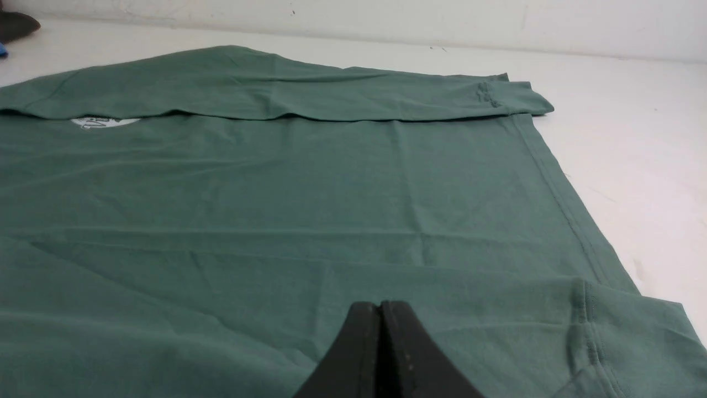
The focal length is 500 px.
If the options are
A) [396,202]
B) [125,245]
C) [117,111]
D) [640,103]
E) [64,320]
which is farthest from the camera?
[640,103]

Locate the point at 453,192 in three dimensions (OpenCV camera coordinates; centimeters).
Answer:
(7.5, -1.3, 42.4)

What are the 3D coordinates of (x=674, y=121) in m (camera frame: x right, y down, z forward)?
(0.347, -0.097, 0.563)

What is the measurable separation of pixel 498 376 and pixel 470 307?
0.168ft

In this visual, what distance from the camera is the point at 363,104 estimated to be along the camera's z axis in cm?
57.3

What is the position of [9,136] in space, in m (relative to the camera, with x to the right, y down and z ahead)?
(-0.320, -0.064, 0.454)

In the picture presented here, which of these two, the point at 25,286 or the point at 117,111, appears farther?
the point at 117,111

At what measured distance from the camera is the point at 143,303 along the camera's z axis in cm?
30.7

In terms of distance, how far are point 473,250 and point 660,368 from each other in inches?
5.22

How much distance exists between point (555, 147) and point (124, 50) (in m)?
0.572

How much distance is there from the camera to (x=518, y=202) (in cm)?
41.6

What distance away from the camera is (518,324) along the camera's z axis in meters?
0.305

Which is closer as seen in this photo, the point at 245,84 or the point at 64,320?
the point at 64,320

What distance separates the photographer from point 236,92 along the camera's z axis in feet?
1.925

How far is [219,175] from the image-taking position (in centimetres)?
43.3

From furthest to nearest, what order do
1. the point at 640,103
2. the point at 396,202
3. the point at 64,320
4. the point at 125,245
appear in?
the point at 640,103 → the point at 396,202 → the point at 125,245 → the point at 64,320

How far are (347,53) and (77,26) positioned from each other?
1.386ft

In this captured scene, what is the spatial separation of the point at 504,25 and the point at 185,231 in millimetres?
579

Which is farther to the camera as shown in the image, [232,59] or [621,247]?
[232,59]

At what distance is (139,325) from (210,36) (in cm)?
57.8

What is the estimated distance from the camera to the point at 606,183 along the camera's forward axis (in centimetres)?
44.7

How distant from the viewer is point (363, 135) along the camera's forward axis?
1.666 ft

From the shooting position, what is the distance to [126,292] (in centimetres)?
31.4
